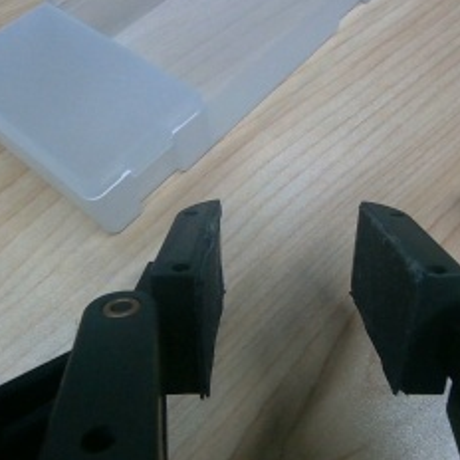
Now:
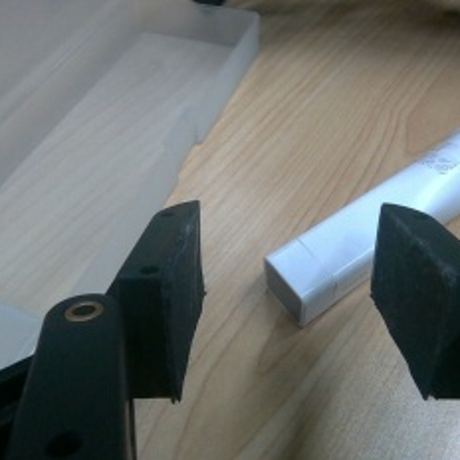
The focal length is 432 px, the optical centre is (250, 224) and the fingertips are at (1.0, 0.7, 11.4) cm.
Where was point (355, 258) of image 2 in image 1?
out of view
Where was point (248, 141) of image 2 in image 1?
[457, 45]
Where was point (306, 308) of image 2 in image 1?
out of view
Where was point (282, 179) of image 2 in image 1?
out of view
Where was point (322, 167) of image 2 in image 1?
out of view
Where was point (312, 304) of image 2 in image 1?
out of view
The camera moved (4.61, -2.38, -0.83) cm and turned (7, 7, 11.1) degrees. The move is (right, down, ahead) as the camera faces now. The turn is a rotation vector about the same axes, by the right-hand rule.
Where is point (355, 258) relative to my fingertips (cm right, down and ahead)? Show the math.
In image 1: out of view, so can't triangulate
Depth by eye ≈ 13.0 cm
Right of the camera = (x - centre x) × depth / focal length = (355 - 250) × 13.0 / 432 = 3.2 cm
Down from the camera = (y - centre y) × depth / focal length = (258 - 224) × 13.0 / 432 = 1.0 cm
From the fingertips = (right, down, depth) - fingertips = (3.2, 1.0, 13.0) - (1.0, 0.7, 11.4) = (2.2, 0.3, 1.6) cm
Is that point where the fingertips would close? maybe
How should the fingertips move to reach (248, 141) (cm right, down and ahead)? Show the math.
In image 1: (457, 45)
Lens distortion: small
Without the rotation = (457, 45) rotated by (-7, -7, -11.1) degrees = (359, 82)
Disparity in x = 359 - 248 = 111 px
Pixels from centre = 359 - 250 = 109 px
Depth = (focal length × move right - pixels from centre × move ahead) / disparity = (432 × 4.61 - 109 × (-0.83)) / 111 = (1991.52 - (-90.47)) / 111 = 2081.99 / 111 = 18.8 cm
Right of the camera = (x - centre x) × depth / focal length = (248 - 250) × 18.8 / 432 = -0.1 cm
Down from the camera = (y - centre y) × depth / focal length = (141 - 224) × 18.8 / 432 = -3.6 cm
From the fingertips = (right, down, depth) - fingertips = (-0.1, -3.6, 18.8) - (1.0, 0.7, 11.4) = (-1.1, -4.3, 7.4) cm
Is that point where the fingertips would close? no
